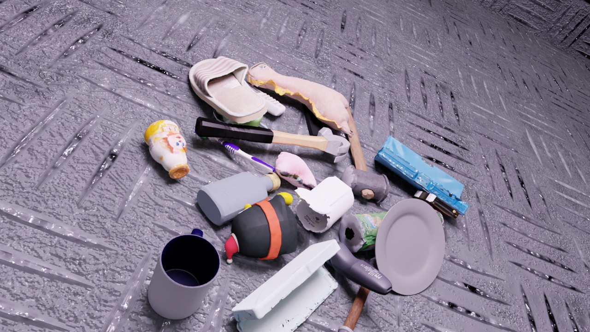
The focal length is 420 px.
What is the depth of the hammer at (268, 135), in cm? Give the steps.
Edge pixels: (196, 119), (349, 148)
Real size parallel to the image plane ≈ 31.7 cm
Size in the image = √((349 − 196)² + (148 − 119)²) = 156 px
Depth = focal length × real size / size in the image = 420 × 31.7 / 156 = 85.3 cm
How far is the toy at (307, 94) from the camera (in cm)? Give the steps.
Edge pixels: (247, 73), (354, 130)
Real size parallel to the image plane ≈ 28.4 cm
Size in the image = √((354 − 247)² + (130 − 73)²) = 121 px
Depth = focal length × real size / size in the image = 420 × 28.4 / 121 = 98.6 cm
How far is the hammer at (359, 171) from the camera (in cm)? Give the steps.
Edge pixels: (347, 110), (389, 188)
Real size parallel to the image plane ≈ 20.9 cm
Size in the image = √((389 − 347)² + (188 − 110)²) = 89 px
Depth = focal length × real size / size in the image = 420 × 20.9 / 89 = 98.6 cm
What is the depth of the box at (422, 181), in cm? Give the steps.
Edge pixels: (381, 147), (467, 208)
Real size parallel to the image plane ≈ 25.3 cm
Size in the image = √((467 − 381)² + (208 − 147)²) = 105 px
Depth = focal length × real size / size in the image = 420 × 25.3 / 105 = 101.2 cm
